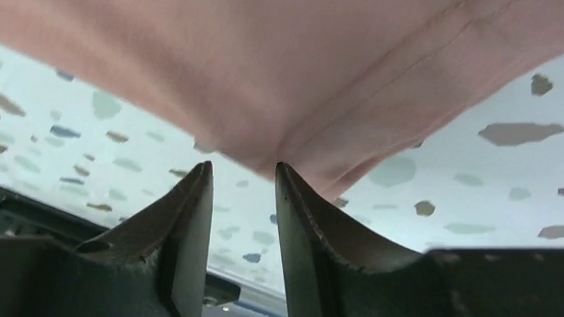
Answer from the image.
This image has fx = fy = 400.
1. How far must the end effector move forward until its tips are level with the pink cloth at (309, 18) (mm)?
11 millimetres
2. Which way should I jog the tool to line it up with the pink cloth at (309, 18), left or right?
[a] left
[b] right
b
